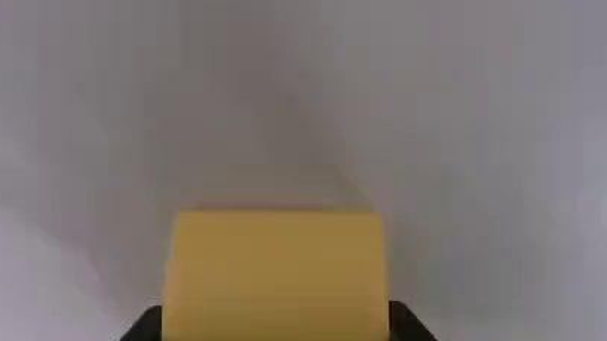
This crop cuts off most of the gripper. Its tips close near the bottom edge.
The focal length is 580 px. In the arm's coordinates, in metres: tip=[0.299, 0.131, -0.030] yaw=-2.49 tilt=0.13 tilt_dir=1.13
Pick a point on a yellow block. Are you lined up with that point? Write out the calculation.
Yellow block: at (275, 312)
Spot straight below the gripper: (280, 337)
Offset right in the image ~ 0.001 m
Offset up in the image ~ 0.016 m
Image right, in the arm's axes = (cos(yaw), sin(yaw)) = (cos(-2.49), sin(-2.49)) = (-0.795, -0.606)
Image up, in the arm's axes = (-sin(yaw), cos(yaw)) = (0.606, -0.795)
Move = offset right * image right + offset up * image up = 0.001 * (-0.795, -0.606) + 0.016 * (0.606, -0.795) = (0.009, -0.013) m
New position = tip + move = (0.299, 0.131) + (0.009, -0.013) = (0.308, 0.118) m
Length of the move = sqrt(0.009**2 + (-0.013)**2) = 0.016 m
Lined up (within 0.02 m)? 0.016 < 0.02, so yes
